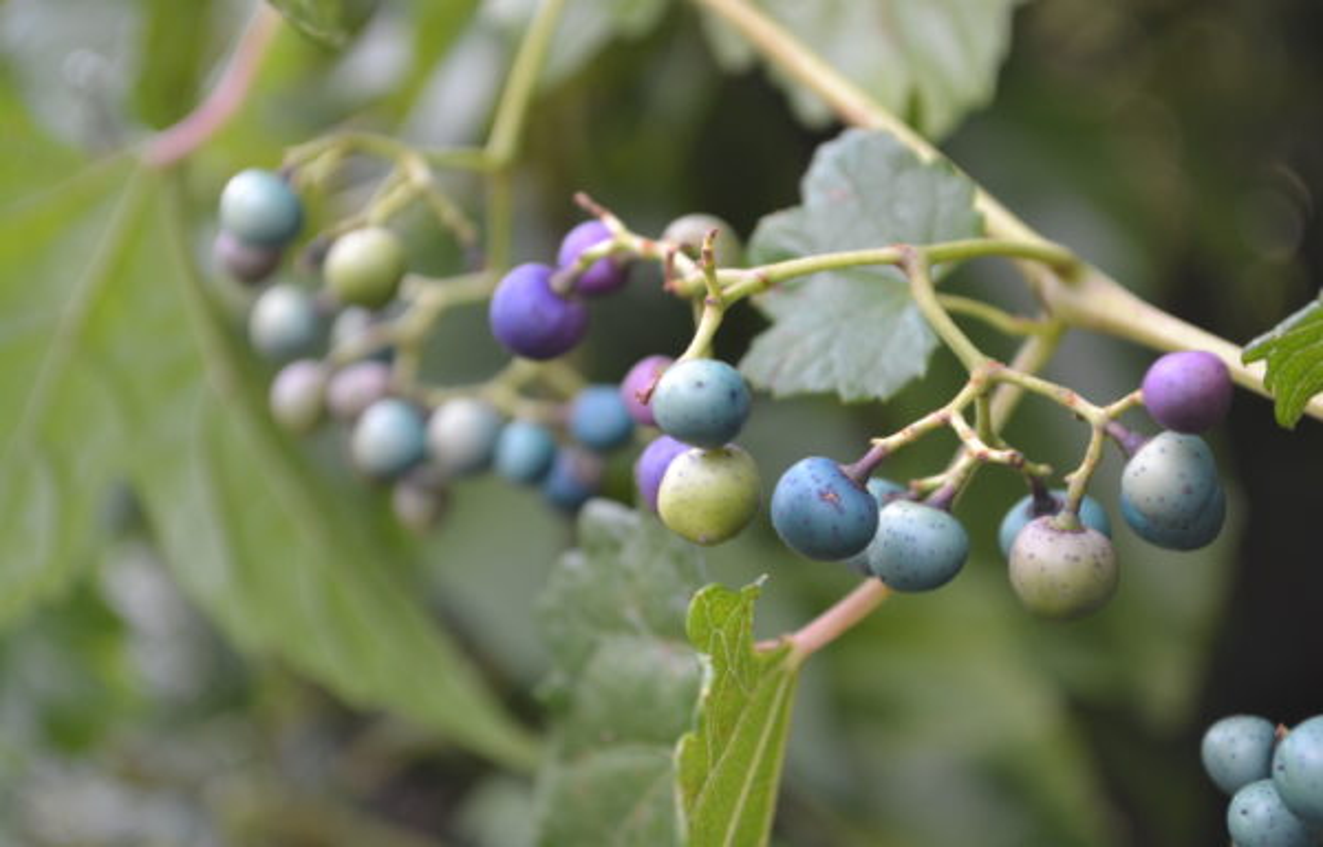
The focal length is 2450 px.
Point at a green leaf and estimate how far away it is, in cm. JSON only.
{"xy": [854, 301], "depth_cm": 19.9}
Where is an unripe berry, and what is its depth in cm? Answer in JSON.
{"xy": [708, 495], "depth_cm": 17.2}
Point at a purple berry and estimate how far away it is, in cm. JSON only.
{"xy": [536, 314], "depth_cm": 19.3}
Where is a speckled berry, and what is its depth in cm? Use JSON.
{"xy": [823, 510], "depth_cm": 16.7}
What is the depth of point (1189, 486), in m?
0.168
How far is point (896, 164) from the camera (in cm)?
20.2
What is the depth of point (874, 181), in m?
0.202
